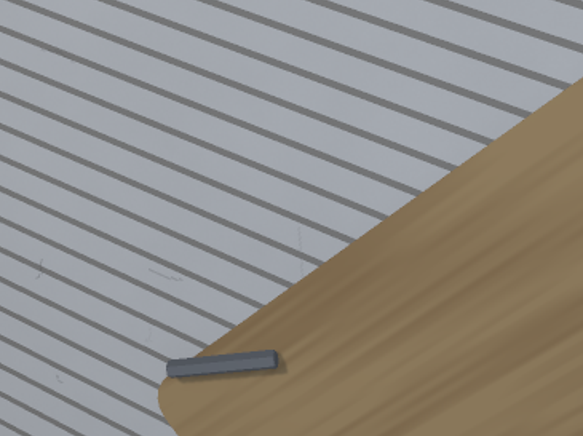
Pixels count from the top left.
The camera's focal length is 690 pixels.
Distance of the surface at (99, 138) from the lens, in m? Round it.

0.21 meters

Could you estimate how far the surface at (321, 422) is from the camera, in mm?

201 millimeters

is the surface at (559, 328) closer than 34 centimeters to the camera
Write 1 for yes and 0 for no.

1

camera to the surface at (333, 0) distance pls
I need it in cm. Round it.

19 centimeters

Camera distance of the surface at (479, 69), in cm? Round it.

18 centimeters

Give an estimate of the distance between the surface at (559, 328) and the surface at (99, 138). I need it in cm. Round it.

14 centimeters

